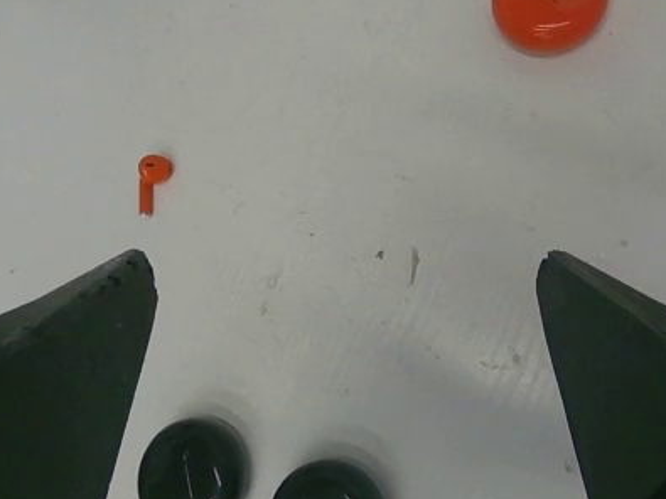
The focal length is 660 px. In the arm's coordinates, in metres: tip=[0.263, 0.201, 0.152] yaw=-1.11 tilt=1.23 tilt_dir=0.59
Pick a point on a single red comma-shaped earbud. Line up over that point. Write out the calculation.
Single red comma-shaped earbud: at (154, 177)
Going straight down, the gripper lands at: (463, 329)
Offset right in the image ≈ -0.154 m
Offset up in the image ≈ 0.082 m
Image right, in the arm's axes = (cos(yaw), sin(yaw)) = (cos(-1.11), sin(-1.11)) = (0.445, -0.896)
Image up, in the arm's axes = (-sin(yaw), cos(yaw)) = (0.896, 0.445)
Move = offset right * image right + offset up * image up = -0.154 * (0.445, -0.896) + 0.082 * (0.896, 0.445) = (0.005, 0.174) m
New position = tip + move = (0.263, 0.201) + (0.005, 0.174) = (0.268, 0.375) m
Distance to move = sqrt(0.005^2 + 0.174^2) = 0.174 m
Lined up before the move (within 0.02 m)? 0.174 >= 0.02, so no
